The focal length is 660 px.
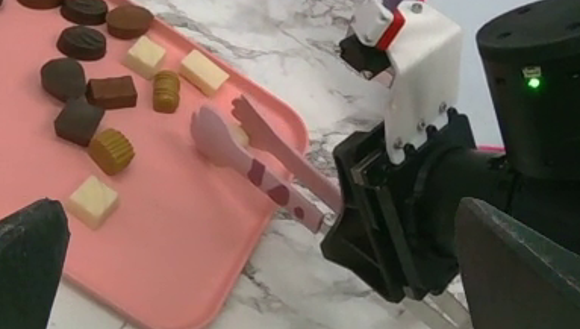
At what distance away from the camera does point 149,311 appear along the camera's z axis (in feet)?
1.37

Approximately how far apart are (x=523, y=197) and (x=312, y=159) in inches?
10.39

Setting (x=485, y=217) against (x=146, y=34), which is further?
(x=146, y=34)

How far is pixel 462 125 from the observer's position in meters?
0.36

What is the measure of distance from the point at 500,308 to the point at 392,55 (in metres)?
0.20

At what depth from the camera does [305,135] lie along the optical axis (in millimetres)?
534

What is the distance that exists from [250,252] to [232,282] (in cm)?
2.8

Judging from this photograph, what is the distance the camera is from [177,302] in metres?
0.43

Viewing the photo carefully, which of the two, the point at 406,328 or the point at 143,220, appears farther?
the point at 406,328

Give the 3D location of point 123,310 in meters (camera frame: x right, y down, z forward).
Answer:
(-0.102, 0.088, 0.404)

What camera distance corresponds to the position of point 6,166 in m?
0.43

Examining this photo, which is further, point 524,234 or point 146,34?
point 146,34

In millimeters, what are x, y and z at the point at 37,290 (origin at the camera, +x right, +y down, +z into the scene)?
(-51, 25, 132)

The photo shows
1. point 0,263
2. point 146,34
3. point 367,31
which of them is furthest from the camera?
point 146,34

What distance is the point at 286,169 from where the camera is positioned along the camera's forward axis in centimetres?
45.9

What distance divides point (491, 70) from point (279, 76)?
326 millimetres

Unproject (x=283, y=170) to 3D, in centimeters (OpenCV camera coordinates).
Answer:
(-0.4, 0.4, 46.0)

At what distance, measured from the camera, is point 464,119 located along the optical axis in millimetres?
359

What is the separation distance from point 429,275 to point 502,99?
12.4 centimetres

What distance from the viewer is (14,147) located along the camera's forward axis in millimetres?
435

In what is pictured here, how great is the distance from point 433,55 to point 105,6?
298mm

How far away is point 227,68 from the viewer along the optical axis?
53.6cm

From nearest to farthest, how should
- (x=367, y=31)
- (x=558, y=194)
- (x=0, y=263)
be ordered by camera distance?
(x=0, y=263), (x=558, y=194), (x=367, y=31)
